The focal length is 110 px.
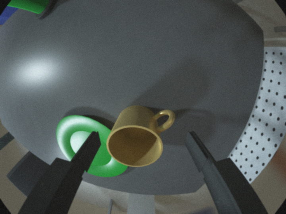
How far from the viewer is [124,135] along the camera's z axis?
240 millimetres

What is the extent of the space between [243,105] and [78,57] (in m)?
0.455

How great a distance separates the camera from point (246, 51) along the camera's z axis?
0.162m

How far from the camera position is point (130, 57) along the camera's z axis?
7.35 inches

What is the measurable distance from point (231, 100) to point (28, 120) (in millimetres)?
718

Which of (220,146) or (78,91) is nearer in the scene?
(78,91)

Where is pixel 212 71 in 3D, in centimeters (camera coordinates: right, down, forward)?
(15.4, -7.9, 19.1)

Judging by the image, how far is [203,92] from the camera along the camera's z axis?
8.17 inches

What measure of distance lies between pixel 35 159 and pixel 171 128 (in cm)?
140.2

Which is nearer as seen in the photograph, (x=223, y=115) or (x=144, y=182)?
(x=223, y=115)

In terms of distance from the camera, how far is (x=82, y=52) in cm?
18.1

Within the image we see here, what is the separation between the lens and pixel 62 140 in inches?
9.76

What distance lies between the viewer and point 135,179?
31.3 centimetres

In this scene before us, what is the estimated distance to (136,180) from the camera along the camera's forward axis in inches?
12.36

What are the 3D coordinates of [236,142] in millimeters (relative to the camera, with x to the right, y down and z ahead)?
(338, 128, 262)

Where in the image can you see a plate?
(76, 135)

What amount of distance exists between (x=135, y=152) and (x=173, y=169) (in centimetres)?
18.1

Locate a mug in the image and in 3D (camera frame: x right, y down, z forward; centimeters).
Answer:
(137, 139), at (-1.2, 7.8, 24.4)

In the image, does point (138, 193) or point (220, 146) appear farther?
point (138, 193)
